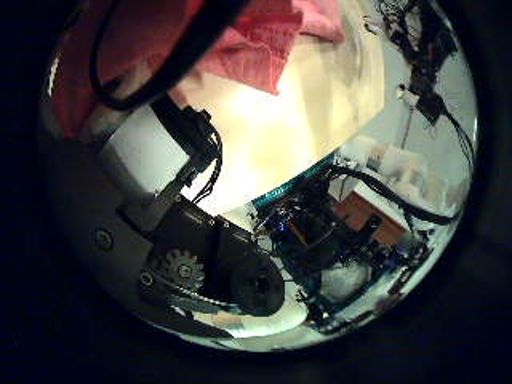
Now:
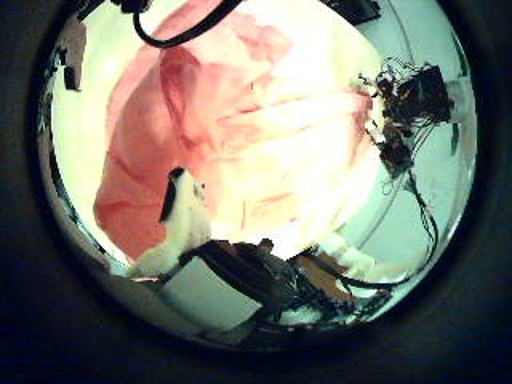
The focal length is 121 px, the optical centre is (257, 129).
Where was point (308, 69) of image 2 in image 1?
out of view
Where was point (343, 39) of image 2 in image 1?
out of view
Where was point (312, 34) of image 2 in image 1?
out of view
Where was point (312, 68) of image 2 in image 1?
out of view
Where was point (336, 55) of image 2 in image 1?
out of view
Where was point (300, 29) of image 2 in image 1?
out of view
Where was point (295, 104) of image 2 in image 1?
out of view
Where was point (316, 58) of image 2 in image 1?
out of view
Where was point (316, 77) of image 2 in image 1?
out of view
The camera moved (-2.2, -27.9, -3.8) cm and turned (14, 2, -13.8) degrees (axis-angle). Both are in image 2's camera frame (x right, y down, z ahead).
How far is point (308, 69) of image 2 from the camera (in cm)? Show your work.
Same point in image 1: out of view, so can't triangulate
Estimated depth ≈ 17.5 cm
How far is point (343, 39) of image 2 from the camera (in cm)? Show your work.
Same point in image 1: out of view, so can't triangulate
Estimated depth ≈ 20.1 cm
